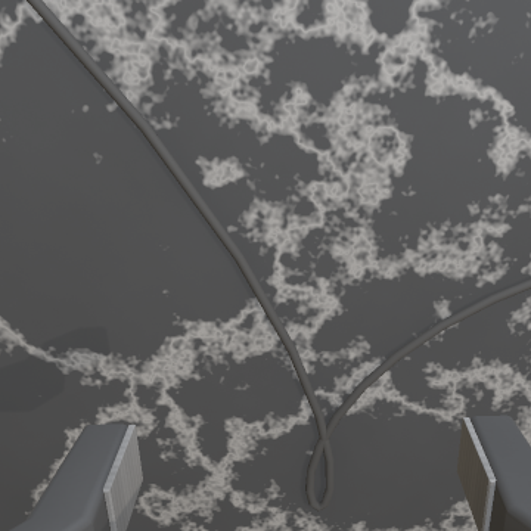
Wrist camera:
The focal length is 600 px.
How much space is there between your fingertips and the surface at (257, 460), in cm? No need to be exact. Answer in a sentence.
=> Right now, the surface at (257, 460) is 19cm from the gripper tips.
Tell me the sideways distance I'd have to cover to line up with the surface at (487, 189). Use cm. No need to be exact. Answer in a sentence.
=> Centering the tool tip on the surface at (487, 189) calls for a sideways translation of 8cm right.
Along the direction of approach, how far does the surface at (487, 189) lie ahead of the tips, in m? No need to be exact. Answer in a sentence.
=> To be level with the surface at (487, 189), the gripper must still advance 0.15m.
